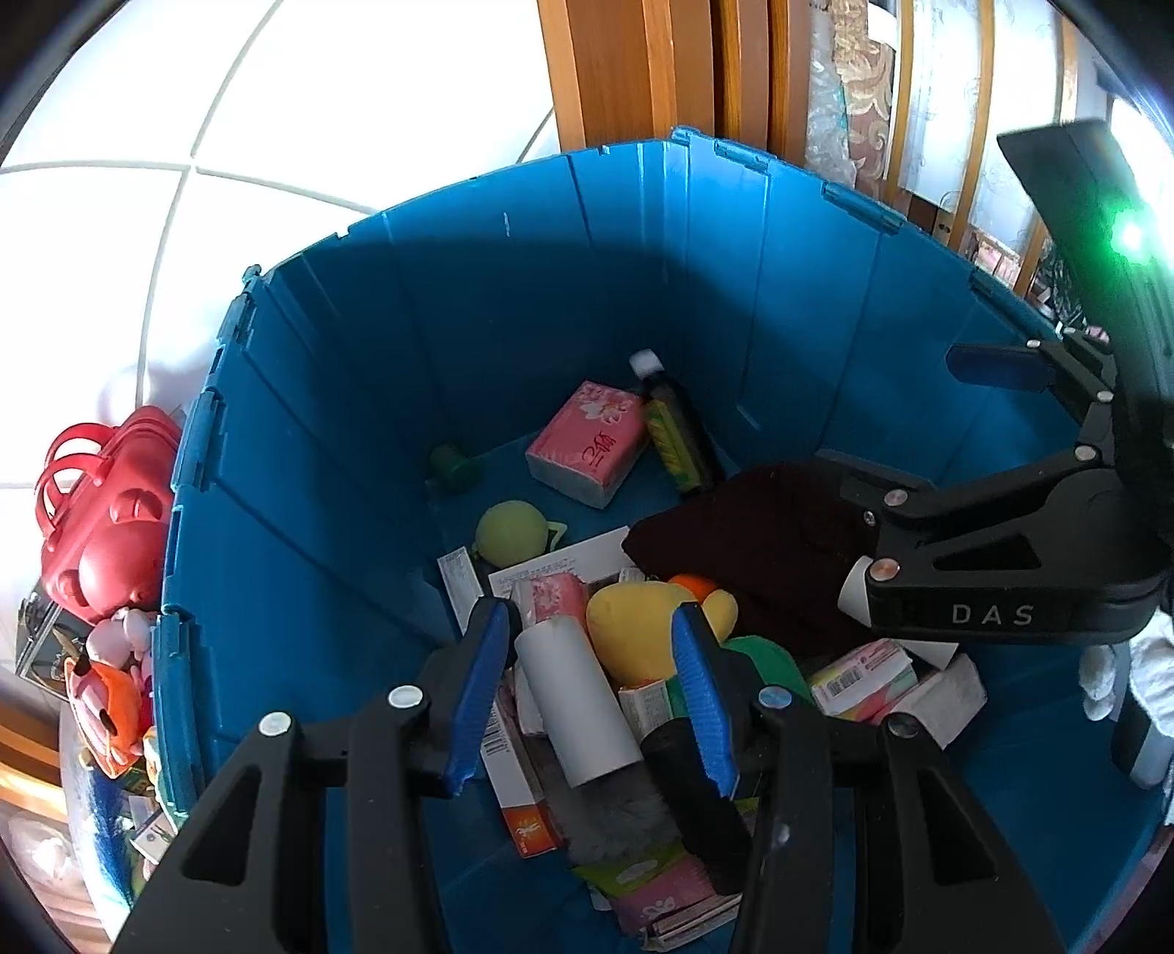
Question: How is the pink tissue pack positioned relative to the camera? Give its x, y, z in m, where the axes are x right, y down, z forward.
Answer: (0.002, -0.049, 0.423)

Question: If the camera's axes are x right, y down, z forward, what are the coordinates of the dark bottle relative to the camera, in m?
Answer: (0.083, -0.057, 0.406)

Question: Give the position of the yellow-green ball in the camera frame (x right, y down, z forward), in m.
Answer: (-0.067, 0.029, 0.395)

